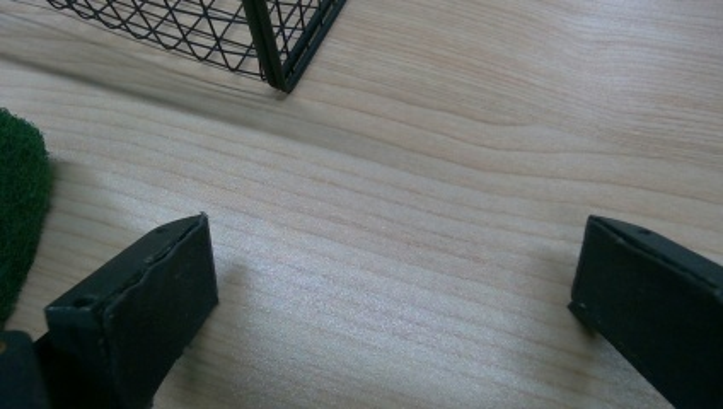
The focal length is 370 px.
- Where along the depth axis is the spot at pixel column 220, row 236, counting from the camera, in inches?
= 4.1
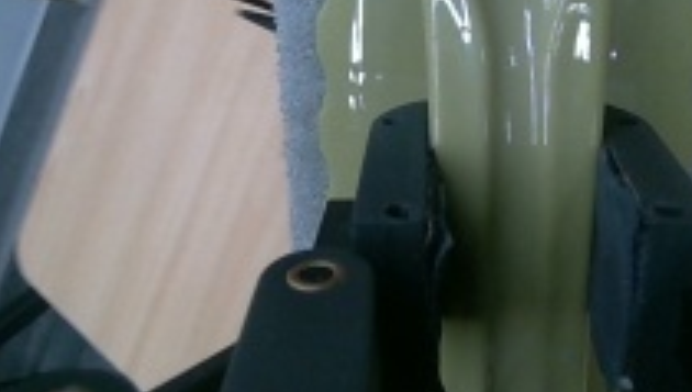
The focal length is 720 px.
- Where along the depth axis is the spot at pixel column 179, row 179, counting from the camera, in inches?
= 17.0
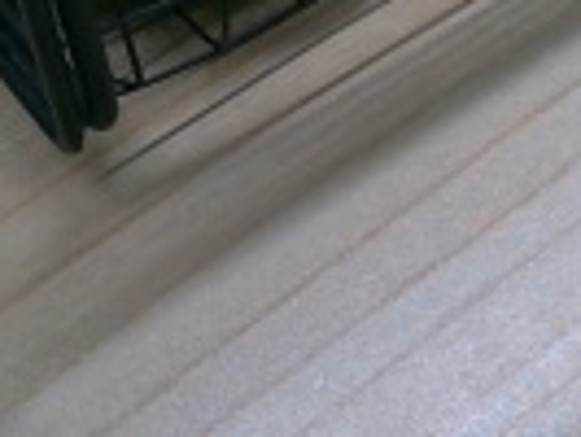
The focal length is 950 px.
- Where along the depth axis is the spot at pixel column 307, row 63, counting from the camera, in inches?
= 5.1
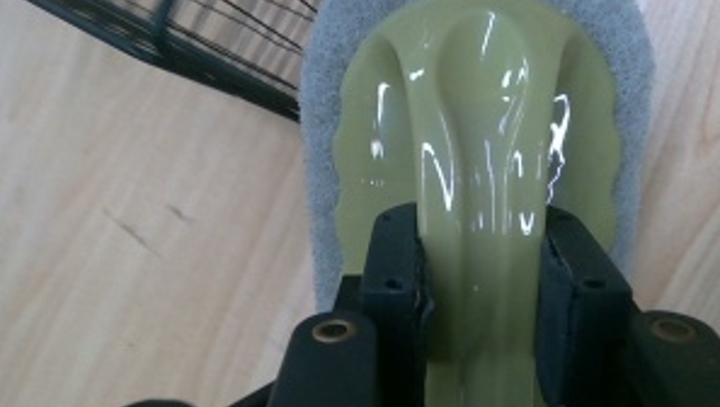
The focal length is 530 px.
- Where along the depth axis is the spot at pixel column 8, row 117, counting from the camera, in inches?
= 11.4
